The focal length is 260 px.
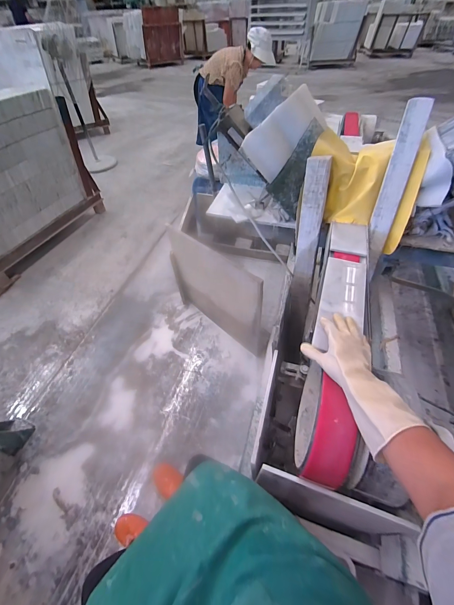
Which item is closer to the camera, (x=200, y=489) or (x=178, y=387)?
(x=200, y=489)

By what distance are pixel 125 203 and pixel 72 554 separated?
2.306m

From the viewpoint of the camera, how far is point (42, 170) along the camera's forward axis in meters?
1.598

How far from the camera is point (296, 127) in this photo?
0.764m

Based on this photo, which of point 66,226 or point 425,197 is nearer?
point 425,197

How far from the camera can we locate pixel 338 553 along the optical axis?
66.0 cm

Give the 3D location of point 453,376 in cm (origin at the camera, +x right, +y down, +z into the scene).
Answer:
(98.2, 31.6, 120.5)

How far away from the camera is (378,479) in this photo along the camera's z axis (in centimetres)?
51.2

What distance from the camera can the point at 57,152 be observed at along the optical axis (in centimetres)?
163.8

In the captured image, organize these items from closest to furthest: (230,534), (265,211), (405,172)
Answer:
(230,534) < (405,172) < (265,211)

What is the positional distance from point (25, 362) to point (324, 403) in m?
1.549

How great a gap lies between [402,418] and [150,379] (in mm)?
1147

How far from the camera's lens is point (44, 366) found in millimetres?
1408

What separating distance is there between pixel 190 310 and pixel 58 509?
40.30 inches

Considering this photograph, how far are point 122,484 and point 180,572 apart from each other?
71.7cm

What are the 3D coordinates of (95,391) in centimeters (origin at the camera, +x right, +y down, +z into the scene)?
(-66.7, 44.2, 131.8)

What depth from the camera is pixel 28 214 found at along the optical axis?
1611 millimetres

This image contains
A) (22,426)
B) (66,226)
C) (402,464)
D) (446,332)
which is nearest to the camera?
(402,464)

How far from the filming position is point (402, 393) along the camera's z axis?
542mm

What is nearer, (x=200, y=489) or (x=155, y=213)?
(x=200, y=489)

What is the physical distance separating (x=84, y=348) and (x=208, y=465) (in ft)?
3.685

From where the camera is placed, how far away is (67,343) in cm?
146.2

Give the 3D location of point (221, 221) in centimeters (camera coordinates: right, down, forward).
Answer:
(-3.9, -54.0, 171.6)
